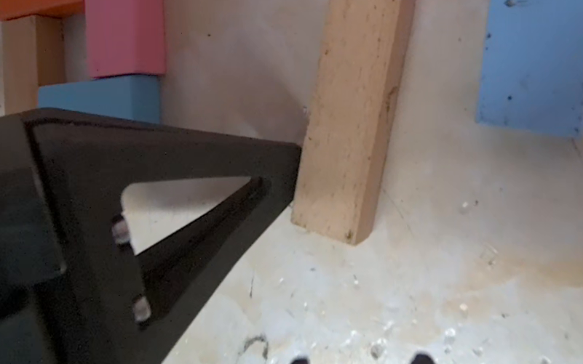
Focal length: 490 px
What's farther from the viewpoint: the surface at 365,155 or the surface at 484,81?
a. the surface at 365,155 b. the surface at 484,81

a.

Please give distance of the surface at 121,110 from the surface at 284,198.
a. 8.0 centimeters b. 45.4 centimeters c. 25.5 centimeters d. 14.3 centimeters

a.

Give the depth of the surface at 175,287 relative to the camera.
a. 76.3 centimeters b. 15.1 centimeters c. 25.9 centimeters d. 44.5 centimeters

b.

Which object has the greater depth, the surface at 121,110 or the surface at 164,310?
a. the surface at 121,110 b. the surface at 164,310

a.

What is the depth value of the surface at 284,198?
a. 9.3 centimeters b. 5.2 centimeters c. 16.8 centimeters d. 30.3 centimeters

c.

